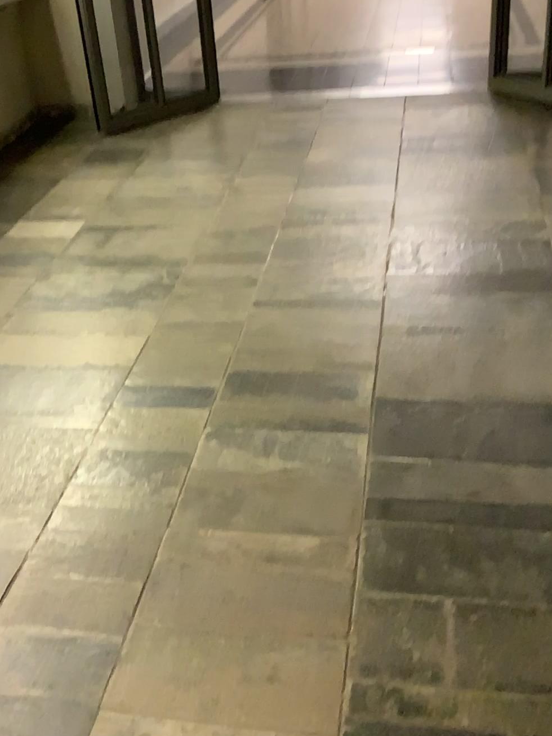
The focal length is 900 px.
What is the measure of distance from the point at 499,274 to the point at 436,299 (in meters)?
0.30

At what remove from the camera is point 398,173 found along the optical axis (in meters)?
4.12

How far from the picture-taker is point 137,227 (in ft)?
12.5

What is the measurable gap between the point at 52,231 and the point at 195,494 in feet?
6.52

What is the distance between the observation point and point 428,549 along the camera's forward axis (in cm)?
202

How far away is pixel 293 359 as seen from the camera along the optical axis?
109 inches

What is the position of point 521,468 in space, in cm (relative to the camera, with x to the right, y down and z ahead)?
(60, 24, 223)

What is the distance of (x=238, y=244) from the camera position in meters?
3.56

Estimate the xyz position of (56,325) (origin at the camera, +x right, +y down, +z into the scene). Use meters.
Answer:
(-0.76, -0.15, 3.09)

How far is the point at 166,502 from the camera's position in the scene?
2.22m

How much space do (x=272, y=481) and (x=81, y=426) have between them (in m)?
0.61

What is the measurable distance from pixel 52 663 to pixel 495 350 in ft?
5.18

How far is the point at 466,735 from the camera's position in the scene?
1619 mm

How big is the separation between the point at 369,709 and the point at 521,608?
397 mm

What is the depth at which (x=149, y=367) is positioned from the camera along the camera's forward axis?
2.79 metres

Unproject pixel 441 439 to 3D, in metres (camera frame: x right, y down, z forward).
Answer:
(0.43, 0.18, 2.36)

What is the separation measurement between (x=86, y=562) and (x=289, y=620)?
500mm

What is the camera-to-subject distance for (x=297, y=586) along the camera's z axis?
6.40 feet
